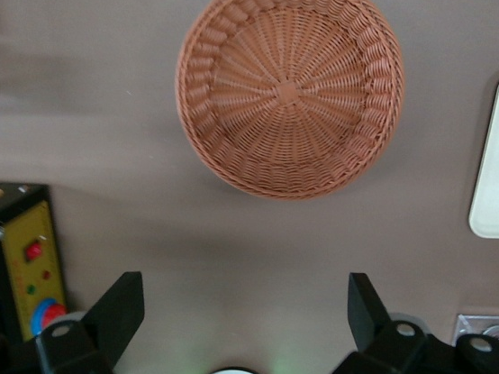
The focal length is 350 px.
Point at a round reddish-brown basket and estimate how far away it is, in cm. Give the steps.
Position in the image: (291, 75)
Opposite edges: (176, 83), (403, 83)
Span in pixels = 403 - 176 = 227 px
True span ~ 28.8 cm
Distance = focal length * true span / span in pixels = 350 * 28.8 / 227 = 44.4 cm
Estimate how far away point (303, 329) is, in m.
0.630
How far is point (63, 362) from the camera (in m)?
0.089
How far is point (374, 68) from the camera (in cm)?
45.9
